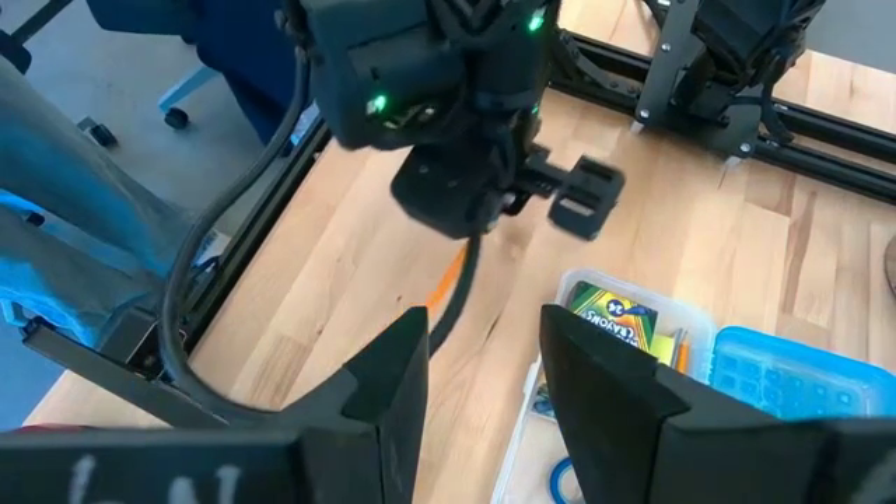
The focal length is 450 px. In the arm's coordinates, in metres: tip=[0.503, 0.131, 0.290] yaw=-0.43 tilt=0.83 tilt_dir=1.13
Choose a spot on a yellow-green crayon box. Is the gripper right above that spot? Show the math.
Yellow-green crayon box: pixel (602, 307)
Spot straight below the gripper: (454, 436)
Error right in the image ~ 0.125 m
Error up in the image ~ 0.100 m
Image right, in the arm's axes = (cos(yaw), sin(yaw)) = (cos(-0.43), sin(-0.43)) = (0.909, -0.417)
Image up, in the arm's axes = (-sin(yaw), cos(yaw)) = (0.417, 0.909)
Move = error right * image right + error up * image up = 0.125 * (0.909, -0.417) + 0.100 * (0.417, 0.909) = (0.155, 0.039) m
Goal = tip + move = (0.503, 0.131) + (0.155, 0.039) = (0.658, 0.170) m
Distance to move = sqrt(0.155**2 + 0.039**2) = 0.160 m
Lined up (within 0.02 m)? 0.160 >= 0.02, so no
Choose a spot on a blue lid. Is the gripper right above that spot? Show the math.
Blue lid: pixel (801, 382)
Spot straight below the gripper: (454, 436)
Error right in the image ~ 0.294 m
Error up in the image ~ 0.042 m
Image right, in the arm's axes = (cos(yaw), sin(yaw)) = (cos(-0.43), sin(-0.43)) = (0.909, -0.417)
Image up, in the arm's axes = (-sin(yaw), cos(yaw)) = (0.417, 0.909)
Move = error right * image right + error up * image up = 0.294 * (0.909, -0.417) + 0.042 * (0.417, 0.909) = (0.285, -0.084) m
Goal = tip + move = (0.503, 0.131) + (0.285, -0.084) = (0.788, 0.047) m
Distance to move = sqrt(0.285**2 + (-0.084)**2) = 0.297 m
Lined up (within 0.02 m)? 0.297 >= 0.02, so no
